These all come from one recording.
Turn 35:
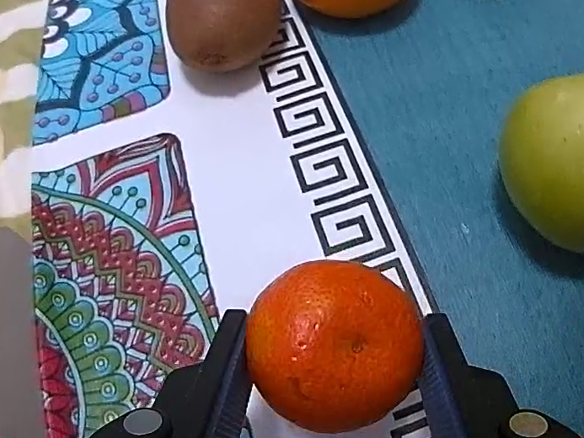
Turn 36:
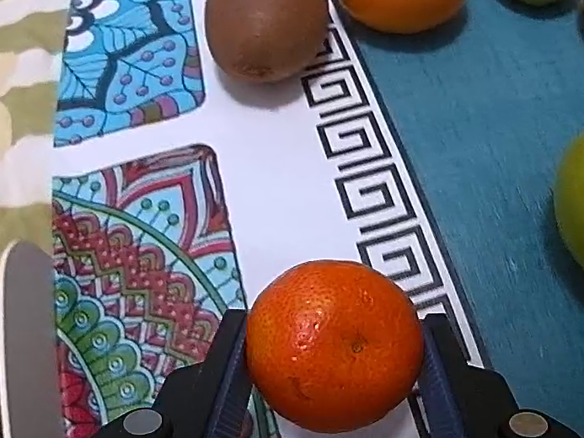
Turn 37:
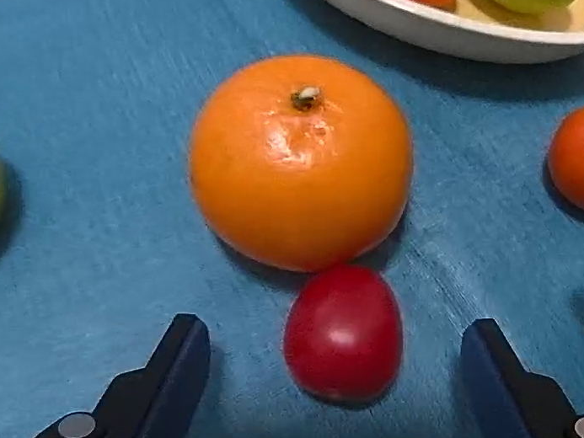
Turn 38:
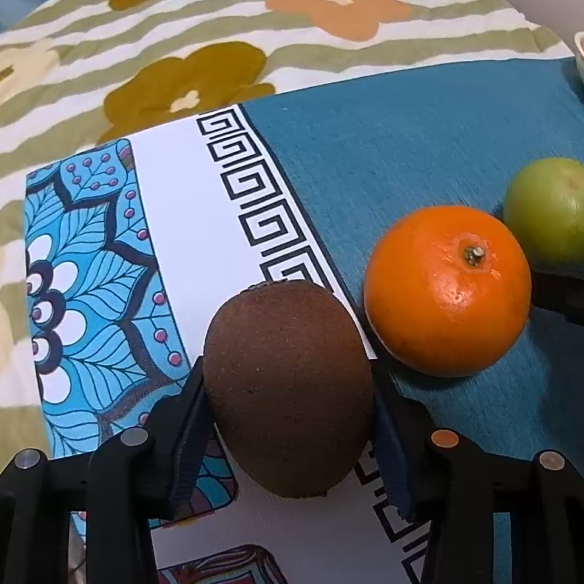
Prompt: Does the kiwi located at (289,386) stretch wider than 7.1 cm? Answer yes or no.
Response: No.

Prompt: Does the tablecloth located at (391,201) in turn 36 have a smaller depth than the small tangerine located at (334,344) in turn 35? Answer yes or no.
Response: No.

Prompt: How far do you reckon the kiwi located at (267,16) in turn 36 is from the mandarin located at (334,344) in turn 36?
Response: 12.4 cm.

